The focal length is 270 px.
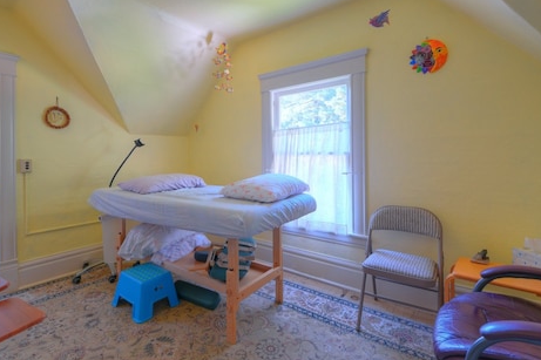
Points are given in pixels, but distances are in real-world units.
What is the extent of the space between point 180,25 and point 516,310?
3282 millimetres

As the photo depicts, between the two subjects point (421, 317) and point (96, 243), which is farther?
point (96, 243)

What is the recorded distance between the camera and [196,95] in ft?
11.4

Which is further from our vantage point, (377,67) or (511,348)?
(377,67)

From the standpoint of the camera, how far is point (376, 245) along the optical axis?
8.46 feet

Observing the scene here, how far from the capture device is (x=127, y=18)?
2289mm

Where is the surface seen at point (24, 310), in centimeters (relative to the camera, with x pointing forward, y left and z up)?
(95, 89, -46)

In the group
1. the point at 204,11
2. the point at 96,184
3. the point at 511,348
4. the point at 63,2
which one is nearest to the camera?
the point at 511,348

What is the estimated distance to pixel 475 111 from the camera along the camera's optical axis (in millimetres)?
2108

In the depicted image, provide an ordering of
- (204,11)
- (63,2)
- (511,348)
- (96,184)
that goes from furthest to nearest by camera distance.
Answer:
(96,184) → (204,11) → (63,2) → (511,348)

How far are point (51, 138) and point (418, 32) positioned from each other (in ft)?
11.6

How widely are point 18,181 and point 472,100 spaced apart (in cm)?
393

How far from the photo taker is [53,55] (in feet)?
8.38

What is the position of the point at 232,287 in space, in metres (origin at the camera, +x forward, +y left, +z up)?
(1.93, 0.27, -0.74)

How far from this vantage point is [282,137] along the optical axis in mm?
3017

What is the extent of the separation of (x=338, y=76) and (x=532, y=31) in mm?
1344

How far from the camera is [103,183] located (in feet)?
10.1

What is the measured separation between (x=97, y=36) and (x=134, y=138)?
4.33 ft

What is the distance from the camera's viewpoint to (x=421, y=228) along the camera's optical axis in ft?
7.50

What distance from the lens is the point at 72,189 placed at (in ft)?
9.21

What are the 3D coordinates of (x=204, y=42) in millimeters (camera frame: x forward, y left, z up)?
(2965, 757, 1565)

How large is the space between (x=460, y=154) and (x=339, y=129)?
0.96 metres

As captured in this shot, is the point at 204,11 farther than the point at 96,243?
No
